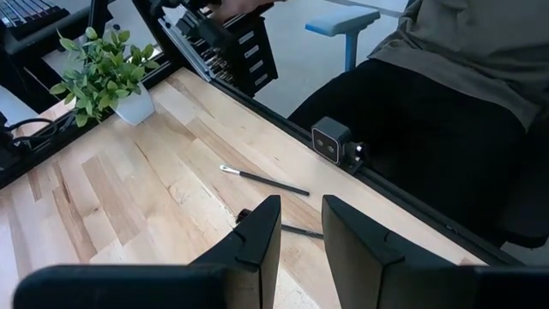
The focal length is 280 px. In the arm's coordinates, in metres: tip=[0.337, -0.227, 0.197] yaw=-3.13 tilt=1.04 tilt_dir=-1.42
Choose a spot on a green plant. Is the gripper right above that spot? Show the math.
Green plant: at (105, 81)
Going straight down, the gripper lands: below the picture
Gap right in the picture ≈ -0.307 m
Gap up in the picture ≈ 0.306 m
Picture right, in the arm's axes = (cos(yaw), sin(yaw)) = (cos(-3.13), sin(-3.13)) = (-1.000, -0.012)
Picture up, in the arm's axes = (-sin(yaw), cos(yaw)) = (0.012, -1.000)
Move = gap right * picture right + gap up * picture up = -0.307 * (-1.000, -0.012) + 0.306 * (0.012, -1.000) = (0.311, -0.302) m
Goal = tip + move = (0.337, -0.227) + (0.311, -0.302) = (0.648, -0.529) m
Distance to move = sqrt(0.311^2 + (-0.302)^2) = 0.434 m
Lined up (within 0.02 m)? 0.434 >= 0.02, so no
